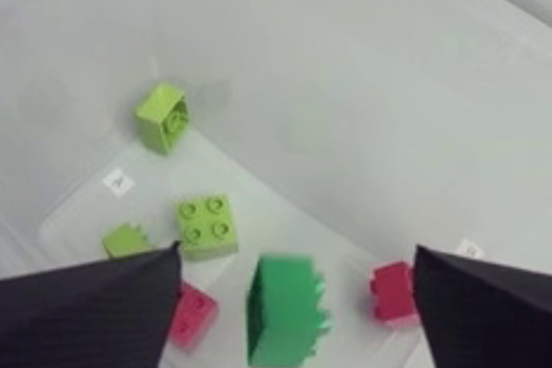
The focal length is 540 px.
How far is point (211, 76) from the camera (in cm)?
31.6
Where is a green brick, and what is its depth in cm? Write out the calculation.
Pixel: (208, 227)
Edges: (201, 200), (210, 256)
Span in pixels = √((210 − 201)² + (256 − 200)²) = 57 px
Actual span ≈ 3.3 cm
Depth = focal length × actual span / span in pixels = 540 × 3.3 / 57 = 31.3 cm
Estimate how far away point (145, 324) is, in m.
0.092
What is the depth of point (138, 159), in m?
0.348
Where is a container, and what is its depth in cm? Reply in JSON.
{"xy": [406, 123], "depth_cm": 24.8}
